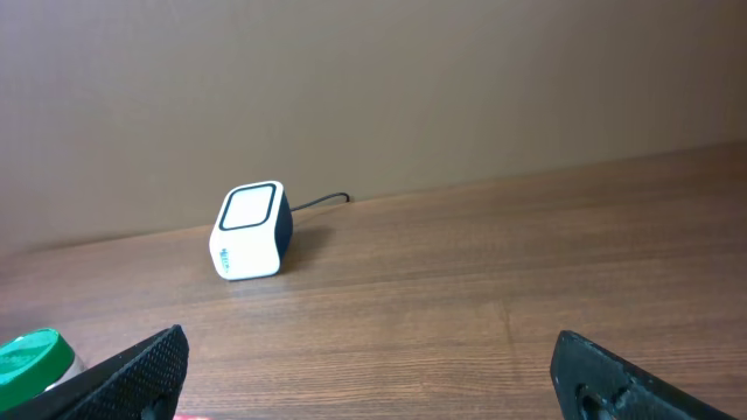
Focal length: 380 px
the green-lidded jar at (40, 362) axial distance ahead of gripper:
0.14 metres
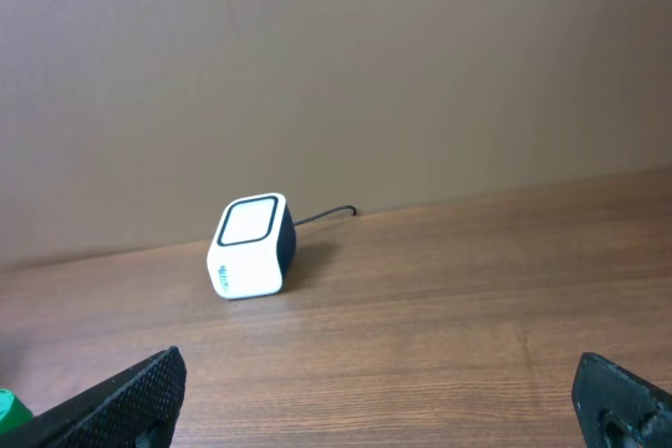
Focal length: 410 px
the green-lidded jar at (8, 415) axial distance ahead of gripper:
0.12 metres
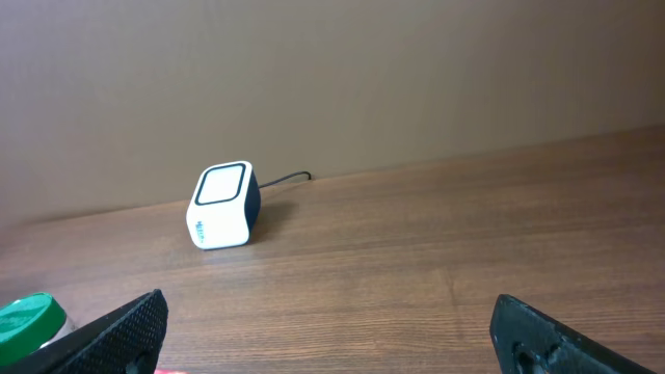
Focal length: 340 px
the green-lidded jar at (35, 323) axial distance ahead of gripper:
0.14 metres
